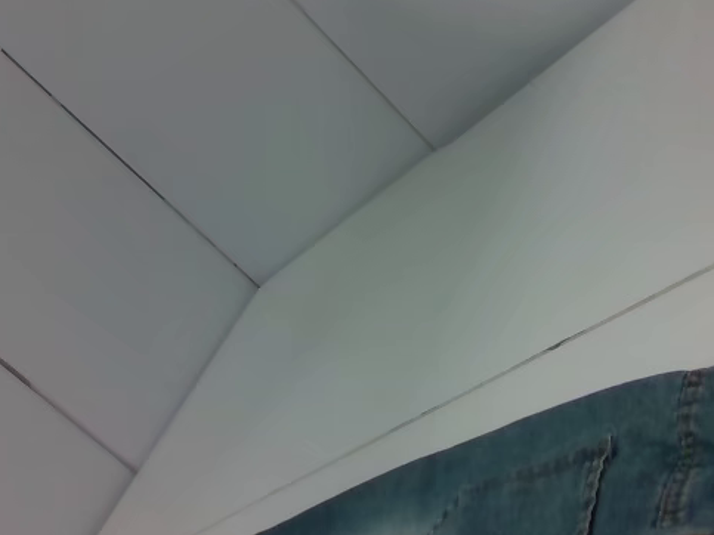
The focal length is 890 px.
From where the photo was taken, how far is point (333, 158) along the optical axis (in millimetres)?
1218

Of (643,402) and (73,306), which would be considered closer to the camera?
(643,402)

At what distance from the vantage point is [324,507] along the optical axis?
2.000 feet

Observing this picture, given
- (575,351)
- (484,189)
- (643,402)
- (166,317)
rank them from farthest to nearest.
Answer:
(166,317) → (484,189) → (575,351) → (643,402)

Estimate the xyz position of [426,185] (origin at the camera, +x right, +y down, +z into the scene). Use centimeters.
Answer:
(8.4, -9.9, 108.3)

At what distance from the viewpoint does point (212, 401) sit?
3.662 ft

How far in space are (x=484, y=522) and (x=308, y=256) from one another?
0.88 metres

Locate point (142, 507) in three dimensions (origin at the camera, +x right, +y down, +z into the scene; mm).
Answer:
(-240, 269, 1002)

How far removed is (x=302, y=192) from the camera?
126.5 cm

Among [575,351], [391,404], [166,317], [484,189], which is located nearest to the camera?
[575,351]

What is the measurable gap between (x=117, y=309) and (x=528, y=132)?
23.95 inches

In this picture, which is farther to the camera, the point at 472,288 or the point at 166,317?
the point at 166,317

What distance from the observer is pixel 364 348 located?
2.675 feet

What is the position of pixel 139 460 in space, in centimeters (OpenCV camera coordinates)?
(-27.8, 24.7, 114.5)

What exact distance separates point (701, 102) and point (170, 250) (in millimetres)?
843

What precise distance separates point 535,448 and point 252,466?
42.0 centimetres

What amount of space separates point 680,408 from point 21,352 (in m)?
0.90

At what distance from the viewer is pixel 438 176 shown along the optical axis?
3.508 ft

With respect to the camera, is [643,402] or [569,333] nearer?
[643,402]

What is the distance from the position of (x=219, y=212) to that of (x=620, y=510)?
101.4 centimetres

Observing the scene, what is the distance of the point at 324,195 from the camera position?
1.26m

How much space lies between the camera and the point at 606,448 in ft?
1.33

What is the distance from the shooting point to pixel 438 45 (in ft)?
3.51
